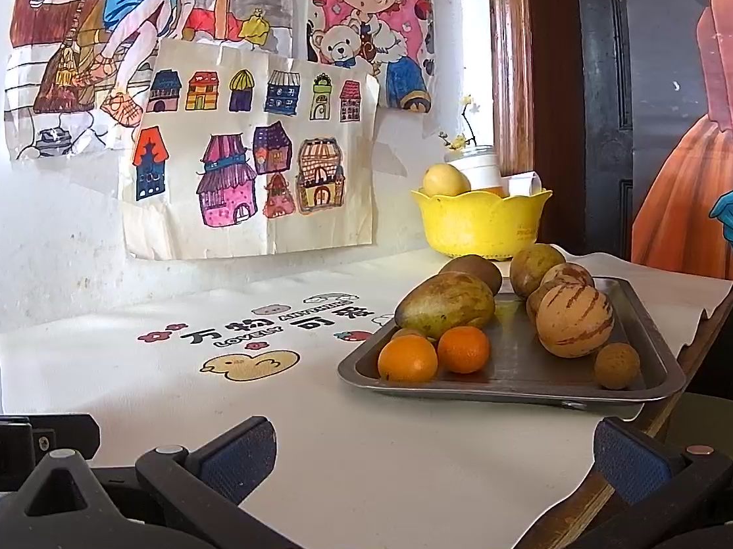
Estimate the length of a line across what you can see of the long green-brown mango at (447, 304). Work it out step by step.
Physical span ≈ 7.4 cm
Edges: (395, 320), (491, 292)
Span in pixels = √((491 − 395)² + (320 − 292)²) = 100 px
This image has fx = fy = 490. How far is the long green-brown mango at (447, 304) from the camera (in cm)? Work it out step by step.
Distance from the camera = focal length × physical span ÷ span in pixels = 490 × 7.4 ÷ 100 = 36.3 cm
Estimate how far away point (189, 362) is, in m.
0.33
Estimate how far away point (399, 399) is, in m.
0.28
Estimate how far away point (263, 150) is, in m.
0.56
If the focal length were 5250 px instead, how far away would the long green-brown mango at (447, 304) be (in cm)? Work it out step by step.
Distance from the camera = focal length × physical span ÷ span in pixels = 5250 × 7.4 ÷ 100 = 388.5 cm
